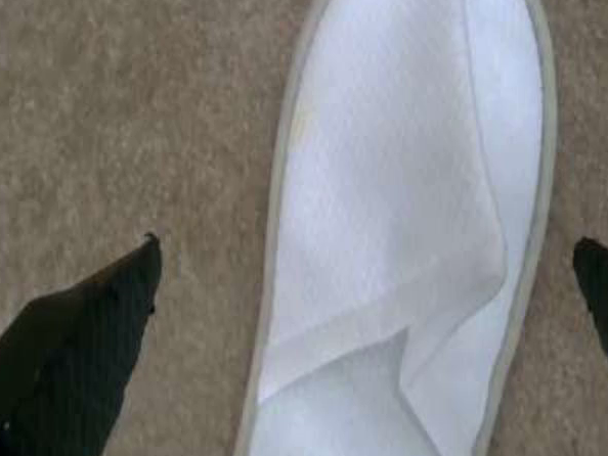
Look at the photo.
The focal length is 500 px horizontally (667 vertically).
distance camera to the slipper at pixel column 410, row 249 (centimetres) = 17.5
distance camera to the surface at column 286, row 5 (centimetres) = 23.2
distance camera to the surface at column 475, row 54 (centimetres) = 18.8
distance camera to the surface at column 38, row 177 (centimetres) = 24.0
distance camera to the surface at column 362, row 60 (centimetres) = 19.6
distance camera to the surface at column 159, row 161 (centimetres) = 23.1
